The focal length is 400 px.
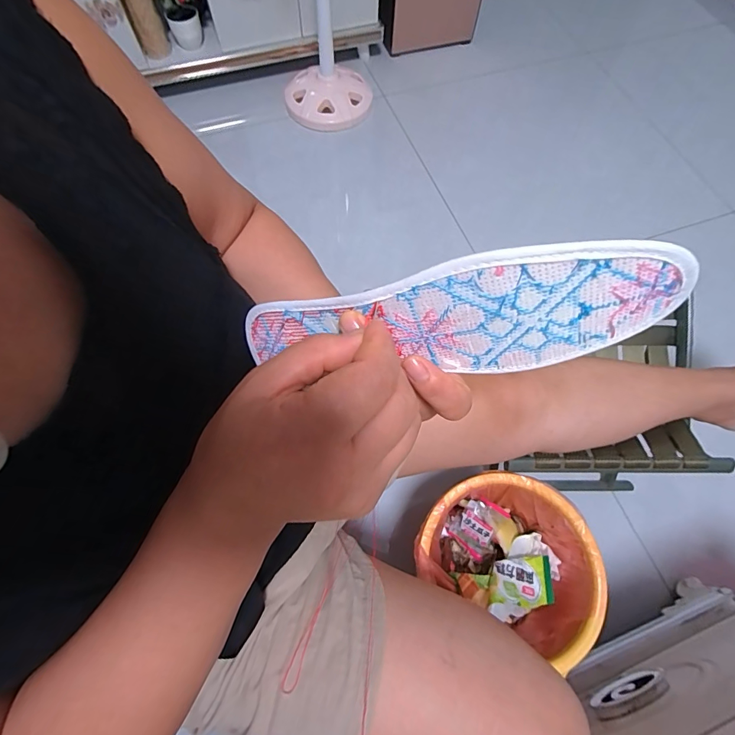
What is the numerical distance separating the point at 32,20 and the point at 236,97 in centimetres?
129.8

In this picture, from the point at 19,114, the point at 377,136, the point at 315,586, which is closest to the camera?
the point at 19,114

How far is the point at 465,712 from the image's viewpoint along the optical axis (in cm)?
31.7

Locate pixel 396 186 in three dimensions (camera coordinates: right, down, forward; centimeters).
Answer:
(9.1, -57.4, 127.0)

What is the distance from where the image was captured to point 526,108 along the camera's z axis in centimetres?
132.6

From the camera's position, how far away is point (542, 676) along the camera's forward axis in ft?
1.132

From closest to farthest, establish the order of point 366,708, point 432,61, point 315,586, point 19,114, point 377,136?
point 19,114, point 366,708, point 315,586, point 377,136, point 432,61

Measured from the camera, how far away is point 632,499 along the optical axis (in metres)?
0.842

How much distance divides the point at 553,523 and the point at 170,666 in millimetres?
574

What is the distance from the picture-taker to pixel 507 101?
1.333 metres

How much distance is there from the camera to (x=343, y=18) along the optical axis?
1183 mm

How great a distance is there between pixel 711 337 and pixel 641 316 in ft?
3.682

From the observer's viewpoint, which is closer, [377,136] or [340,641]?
[340,641]

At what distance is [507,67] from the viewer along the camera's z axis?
4.516 ft

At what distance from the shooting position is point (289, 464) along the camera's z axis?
0.487ft

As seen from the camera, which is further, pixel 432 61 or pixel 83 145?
pixel 432 61

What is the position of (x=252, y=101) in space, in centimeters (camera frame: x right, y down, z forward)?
(-36.1, -83.4, 125.5)

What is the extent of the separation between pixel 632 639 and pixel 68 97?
92.9 cm

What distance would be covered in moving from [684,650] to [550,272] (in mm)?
717

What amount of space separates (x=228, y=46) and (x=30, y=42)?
135.1 cm

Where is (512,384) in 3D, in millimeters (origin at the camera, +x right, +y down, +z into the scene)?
(195, 23, 537)

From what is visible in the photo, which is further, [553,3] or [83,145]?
[553,3]

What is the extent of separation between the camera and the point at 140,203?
22.8 centimetres
